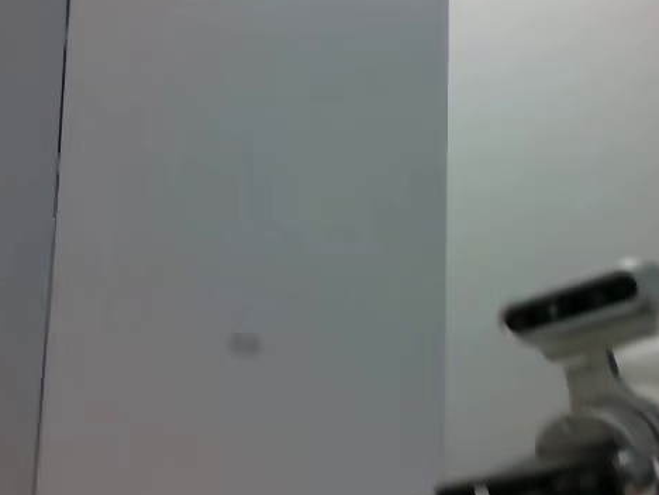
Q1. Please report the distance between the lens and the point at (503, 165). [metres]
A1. Around 1.781m.

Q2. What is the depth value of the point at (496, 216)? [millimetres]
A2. The point at (496, 216) sits about 1780mm away.

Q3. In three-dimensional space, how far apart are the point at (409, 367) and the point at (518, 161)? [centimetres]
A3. Around 101.0cm, point to point.

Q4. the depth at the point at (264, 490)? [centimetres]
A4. 85.0cm.

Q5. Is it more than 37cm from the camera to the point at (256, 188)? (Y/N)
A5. Y

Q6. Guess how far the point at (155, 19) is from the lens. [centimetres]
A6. 89.8cm from the camera.

